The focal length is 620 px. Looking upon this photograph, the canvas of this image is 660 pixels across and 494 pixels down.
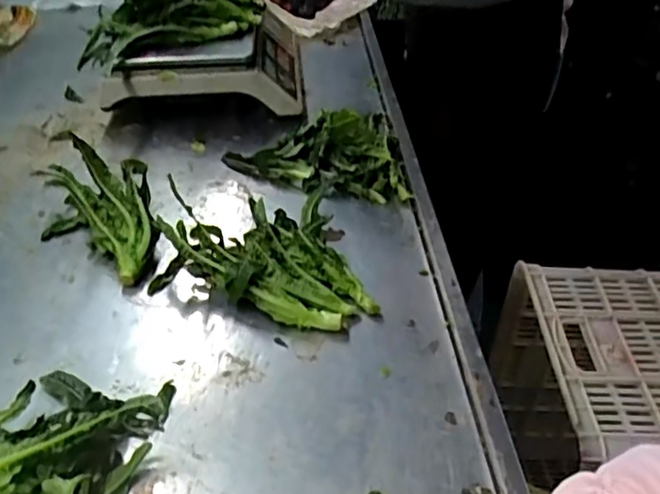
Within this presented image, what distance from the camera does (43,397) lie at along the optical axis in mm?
582

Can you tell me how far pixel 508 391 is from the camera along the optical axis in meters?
1.298

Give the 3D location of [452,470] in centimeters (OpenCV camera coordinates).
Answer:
(10.4, 19.0, 52.5)

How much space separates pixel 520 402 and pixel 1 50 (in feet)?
4.293

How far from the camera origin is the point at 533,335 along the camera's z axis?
3.907 ft

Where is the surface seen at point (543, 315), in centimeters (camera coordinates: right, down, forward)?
(33.8, 10.9, 97.5)

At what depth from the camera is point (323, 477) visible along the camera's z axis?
52.6 cm

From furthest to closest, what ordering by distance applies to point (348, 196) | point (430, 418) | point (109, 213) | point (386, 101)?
point (386, 101) > point (348, 196) > point (109, 213) > point (430, 418)

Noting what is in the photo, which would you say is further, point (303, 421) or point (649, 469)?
point (303, 421)

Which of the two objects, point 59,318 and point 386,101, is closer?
point 59,318

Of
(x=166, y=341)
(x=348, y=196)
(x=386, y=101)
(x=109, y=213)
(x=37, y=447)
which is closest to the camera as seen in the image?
(x=37, y=447)

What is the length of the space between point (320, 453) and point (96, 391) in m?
0.222

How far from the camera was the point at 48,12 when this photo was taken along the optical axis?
139.7cm

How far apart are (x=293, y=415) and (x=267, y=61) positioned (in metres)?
0.639

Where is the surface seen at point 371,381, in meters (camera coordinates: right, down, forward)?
(0.041, 0.130, 0.595)

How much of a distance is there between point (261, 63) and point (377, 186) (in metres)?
0.311

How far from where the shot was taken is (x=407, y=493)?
51.1 centimetres

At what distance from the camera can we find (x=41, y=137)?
960 millimetres

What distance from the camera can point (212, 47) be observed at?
0.955 meters

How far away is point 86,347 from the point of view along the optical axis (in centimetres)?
62.9

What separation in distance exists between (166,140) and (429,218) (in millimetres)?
439

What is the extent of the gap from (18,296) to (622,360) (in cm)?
82.9

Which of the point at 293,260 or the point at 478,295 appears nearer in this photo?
the point at 293,260
